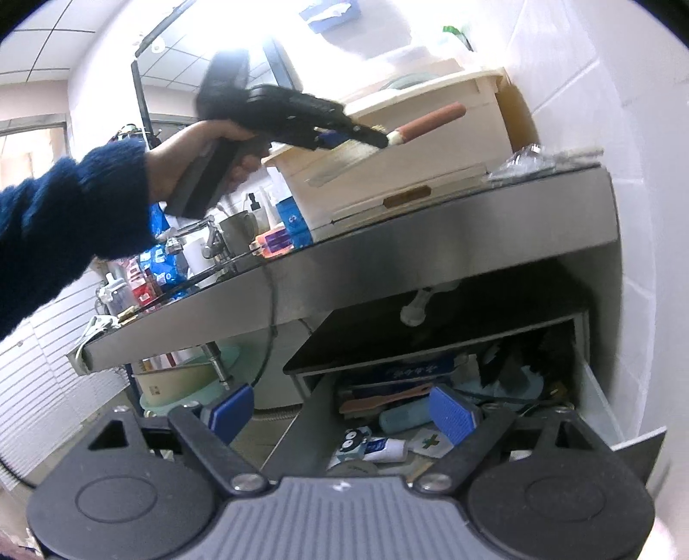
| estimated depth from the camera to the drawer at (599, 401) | 256 mm |
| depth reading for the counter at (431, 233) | 281 mm |
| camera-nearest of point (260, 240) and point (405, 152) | point (405, 152) |
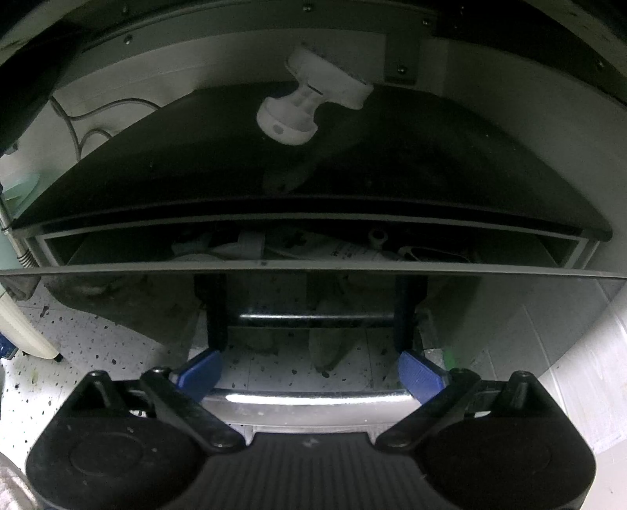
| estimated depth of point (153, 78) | 385 mm |
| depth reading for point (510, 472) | 41 mm |
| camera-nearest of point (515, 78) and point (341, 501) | point (341, 501) |
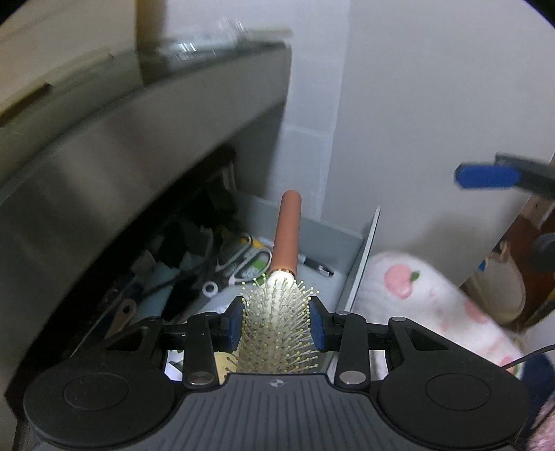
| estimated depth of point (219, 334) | 94 mm |
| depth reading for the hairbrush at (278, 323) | 130 mm |
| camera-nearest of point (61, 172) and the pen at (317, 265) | point (61, 172) |
